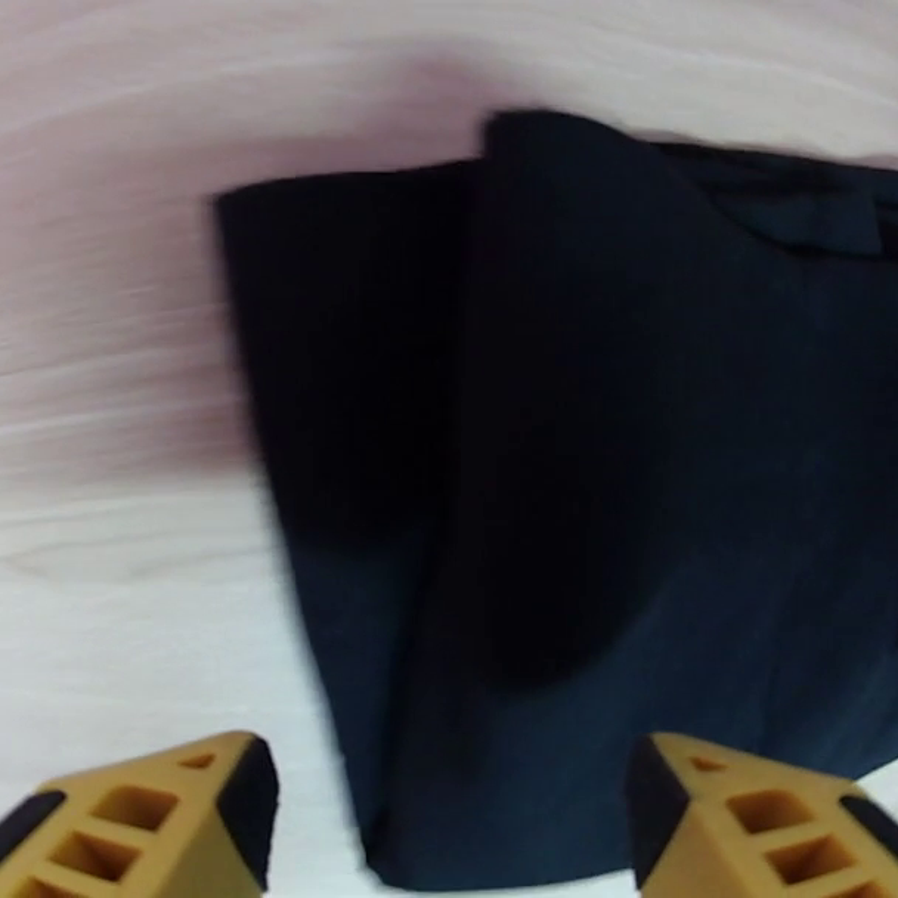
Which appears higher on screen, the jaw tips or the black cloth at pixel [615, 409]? the black cloth at pixel [615, 409]
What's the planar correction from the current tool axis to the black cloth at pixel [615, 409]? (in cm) right by 3.8 cm and up by 3.0 cm
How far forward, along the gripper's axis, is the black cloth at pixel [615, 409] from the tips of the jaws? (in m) 0.074 m
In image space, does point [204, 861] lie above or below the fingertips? below
